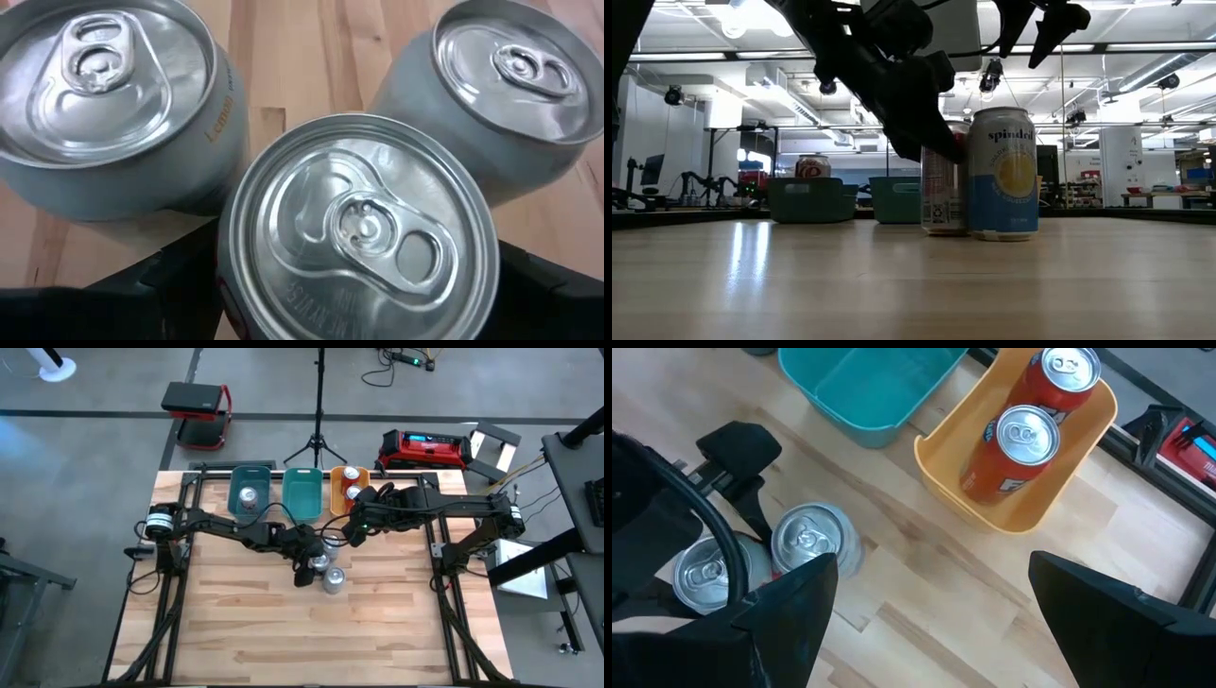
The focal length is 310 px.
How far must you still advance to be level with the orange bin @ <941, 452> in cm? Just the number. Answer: 28.3
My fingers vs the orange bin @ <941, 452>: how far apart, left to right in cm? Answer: 2.5 to the right
